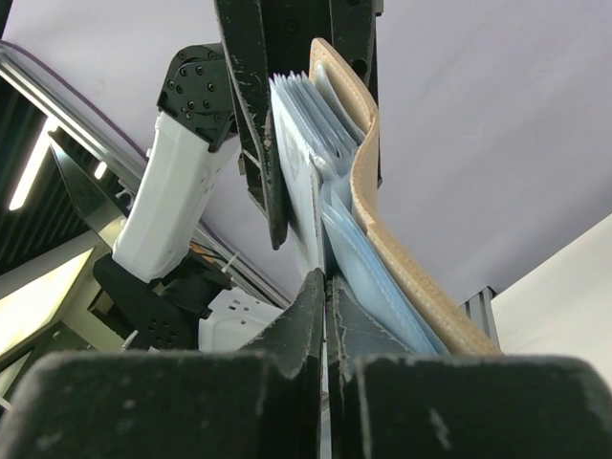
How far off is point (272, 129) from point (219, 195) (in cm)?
60.3

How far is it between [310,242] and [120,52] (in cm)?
70.6

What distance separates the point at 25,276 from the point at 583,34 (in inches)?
185.47

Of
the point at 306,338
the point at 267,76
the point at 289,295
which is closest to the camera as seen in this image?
the point at 306,338

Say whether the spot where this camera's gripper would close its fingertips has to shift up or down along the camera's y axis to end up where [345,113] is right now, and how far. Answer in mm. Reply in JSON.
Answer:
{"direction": "up", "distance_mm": 56}

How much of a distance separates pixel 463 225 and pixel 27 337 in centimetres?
534.4

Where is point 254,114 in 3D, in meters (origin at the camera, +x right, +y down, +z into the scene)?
(-0.022, -0.050, 0.181)

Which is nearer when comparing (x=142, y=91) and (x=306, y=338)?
(x=306, y=338)

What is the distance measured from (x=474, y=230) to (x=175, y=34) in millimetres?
569

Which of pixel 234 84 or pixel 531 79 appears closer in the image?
pixel 234 84

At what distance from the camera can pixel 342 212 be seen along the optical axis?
4.47 inches

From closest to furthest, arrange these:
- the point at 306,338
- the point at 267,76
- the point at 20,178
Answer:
the point at 306,338 < the point at 267,76 < the point at 20,178

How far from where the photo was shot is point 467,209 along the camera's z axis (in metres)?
0.640

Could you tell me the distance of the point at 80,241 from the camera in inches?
178.15

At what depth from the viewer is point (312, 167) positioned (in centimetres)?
12.5

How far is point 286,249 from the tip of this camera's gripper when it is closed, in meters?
0.613

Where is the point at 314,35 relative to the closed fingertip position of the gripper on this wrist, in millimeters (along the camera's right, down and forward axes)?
(-3, -111, 51)

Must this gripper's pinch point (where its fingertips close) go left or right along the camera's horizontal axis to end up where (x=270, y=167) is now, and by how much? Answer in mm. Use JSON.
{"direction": "left", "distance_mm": 21}

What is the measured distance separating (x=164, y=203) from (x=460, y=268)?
0.500 meters

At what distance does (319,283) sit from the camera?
4.95 inches

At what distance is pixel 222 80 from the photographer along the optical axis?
0.968ft

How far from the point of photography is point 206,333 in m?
0.416

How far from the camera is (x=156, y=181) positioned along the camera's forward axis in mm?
368

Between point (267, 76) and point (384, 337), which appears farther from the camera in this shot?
point (267, 76)

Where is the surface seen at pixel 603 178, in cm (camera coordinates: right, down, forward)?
(42.5, -7.3, 56.1)

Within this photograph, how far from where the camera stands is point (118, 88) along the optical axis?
2.407 ft

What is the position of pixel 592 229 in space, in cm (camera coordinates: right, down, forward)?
(39.9, -0.1, 55.0)
